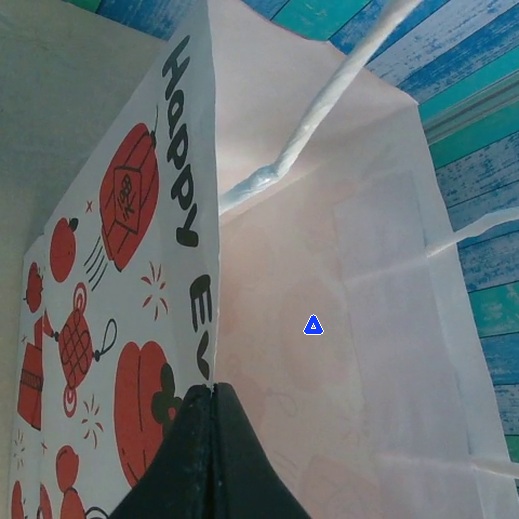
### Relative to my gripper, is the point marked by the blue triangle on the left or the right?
Right.

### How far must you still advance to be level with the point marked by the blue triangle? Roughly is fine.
Approximately 109mm.

